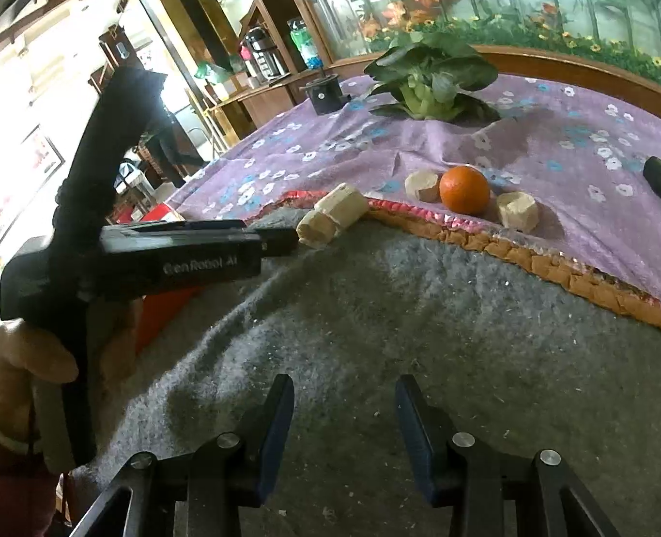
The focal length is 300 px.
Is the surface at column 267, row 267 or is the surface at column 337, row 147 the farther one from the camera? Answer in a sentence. I'd go with the surface at column 337, row 147.
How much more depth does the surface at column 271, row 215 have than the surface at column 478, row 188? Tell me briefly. 9.3 centimeters behind.
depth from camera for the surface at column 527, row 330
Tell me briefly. Close to 11.8 centimeters.
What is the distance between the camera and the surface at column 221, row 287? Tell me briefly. Maybe 22.2 centimeters.
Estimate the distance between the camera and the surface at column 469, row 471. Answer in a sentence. It's roughly 5.5 centimeters from the lens.
